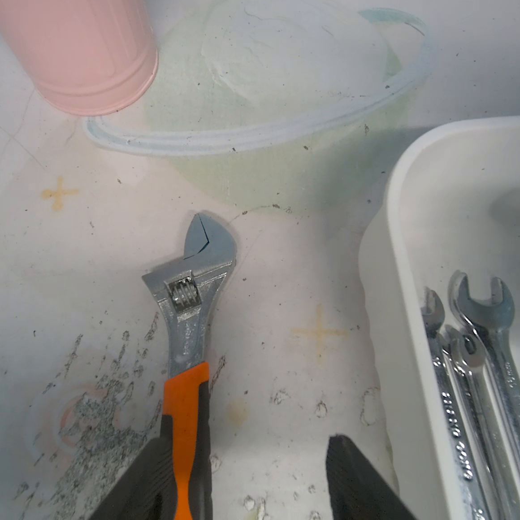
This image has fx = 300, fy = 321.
Measure the sideways offset of the pink cup at <76, 31> from the jaws. I need it in m. Round it. Answer: Best guess: 0.09 m to the left.
whats the distance to the small wrench at <486, 319> from the gripper fingers
I need it in m. Round it. Answer: 0.17 m away.
Tell me how far into the scene the pink cup at <76, 31> sits, measured from the camera. I need it in m. Round it. Answer: Its depth is about 0.17 m.
What vertical correction in the tool frame aligns the tool tip with the pink cup at <76, 31>? I need it in m. Round it. Answer: About 0.12 m up.
